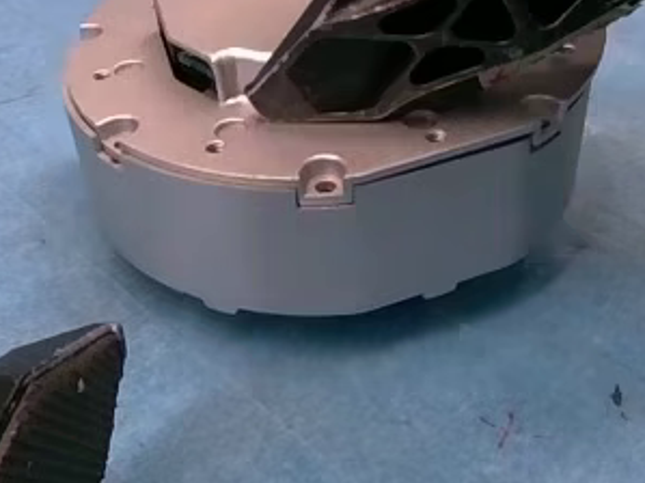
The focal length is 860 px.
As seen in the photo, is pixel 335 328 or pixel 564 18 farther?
pixel 335 328

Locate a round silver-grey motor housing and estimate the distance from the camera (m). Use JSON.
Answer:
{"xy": [341, 223], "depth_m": 0.122}

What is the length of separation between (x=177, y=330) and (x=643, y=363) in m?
0.076

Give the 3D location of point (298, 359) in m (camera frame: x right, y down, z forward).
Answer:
(-0.004, 0.019, 0.139)

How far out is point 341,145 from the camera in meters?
0.122

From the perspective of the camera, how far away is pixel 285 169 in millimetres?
119

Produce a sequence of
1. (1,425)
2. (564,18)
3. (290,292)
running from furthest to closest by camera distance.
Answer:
(290,292)
(564,18)
(1,425)

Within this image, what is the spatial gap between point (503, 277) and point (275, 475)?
5.8cm

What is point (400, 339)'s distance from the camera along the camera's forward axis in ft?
0.466

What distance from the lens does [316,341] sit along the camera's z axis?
142 mm

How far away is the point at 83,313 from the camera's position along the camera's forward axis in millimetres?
146

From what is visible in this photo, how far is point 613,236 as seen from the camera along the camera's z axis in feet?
0.536

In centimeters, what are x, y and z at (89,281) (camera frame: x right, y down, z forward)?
(-4.2, 0.7, 15.3)

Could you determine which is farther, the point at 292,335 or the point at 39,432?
the point at 292,335

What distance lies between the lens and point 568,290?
15.1 centimetres

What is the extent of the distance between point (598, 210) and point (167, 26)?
91 millimetres

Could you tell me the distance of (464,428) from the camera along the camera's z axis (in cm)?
12.8

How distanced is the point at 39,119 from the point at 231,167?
0.093m
